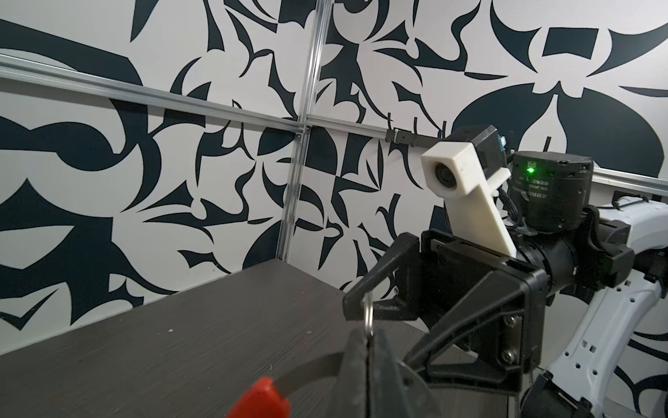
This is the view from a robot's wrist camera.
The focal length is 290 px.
- Measure the straight-line distance from the spot at (250, 106) to the spot at (545, 17). Report lengths in inches. Don't use digits.
- Thirty inches
- Can you estimate how far the spot at (131, 228) is from the spot at (594, 21) (inches)? Don't use digits.
- Forty-two inches
- So how far away from us is the spot at (131, 228) in this picture (inches)? Don't use digits.
- Twenty-six inches
- How far into the scene is the spot at (545, 17), counting from the camera (inches)? Don't use digits.
- Twenty-three inches
